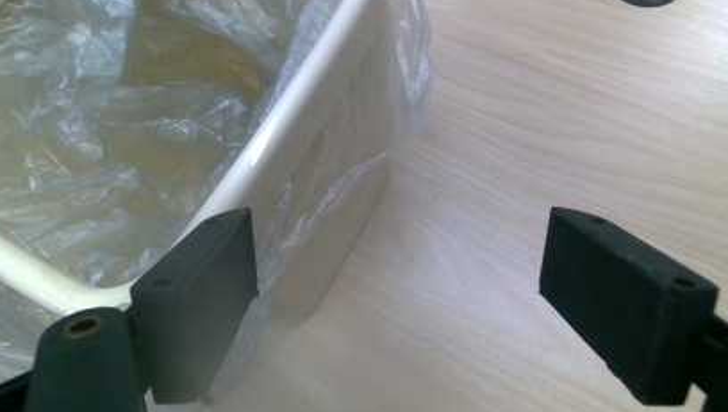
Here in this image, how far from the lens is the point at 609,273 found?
7.6cm

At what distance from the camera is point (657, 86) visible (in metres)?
0.26

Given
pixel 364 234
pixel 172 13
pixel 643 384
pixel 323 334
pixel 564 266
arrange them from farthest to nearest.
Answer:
pixel 364 234
pixel 323 334
pixel 172 13
pixel 564 266
pixel 643 384

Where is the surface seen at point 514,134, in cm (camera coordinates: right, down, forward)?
(10.3, -4.9, 26.4)

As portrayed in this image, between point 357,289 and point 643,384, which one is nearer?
point 643,384

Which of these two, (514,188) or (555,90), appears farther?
(555,90)

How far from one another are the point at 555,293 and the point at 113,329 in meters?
0.09

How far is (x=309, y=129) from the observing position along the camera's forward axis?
0.12 meters

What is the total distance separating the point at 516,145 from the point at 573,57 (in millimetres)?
86

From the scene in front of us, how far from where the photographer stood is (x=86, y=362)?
5.3 centimetres

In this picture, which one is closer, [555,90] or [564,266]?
[564,266]

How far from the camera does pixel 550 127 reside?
26.2 centimetres

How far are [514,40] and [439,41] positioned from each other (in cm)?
5.6

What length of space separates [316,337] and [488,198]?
13.8cm

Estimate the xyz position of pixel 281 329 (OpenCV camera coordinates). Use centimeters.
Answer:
(-5.0, 7.5, 23.6)

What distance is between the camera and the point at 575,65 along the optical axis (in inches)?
10.94

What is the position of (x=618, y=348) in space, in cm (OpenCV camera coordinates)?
(4.9, 2.8, 7.5)

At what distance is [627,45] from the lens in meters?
0.28

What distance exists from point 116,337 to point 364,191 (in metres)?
0.19

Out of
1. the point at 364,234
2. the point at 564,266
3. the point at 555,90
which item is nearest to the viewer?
the point at 564,266

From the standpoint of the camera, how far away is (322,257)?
0.22 meters

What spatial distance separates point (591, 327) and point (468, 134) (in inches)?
8.01

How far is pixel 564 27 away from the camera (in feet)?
0.96
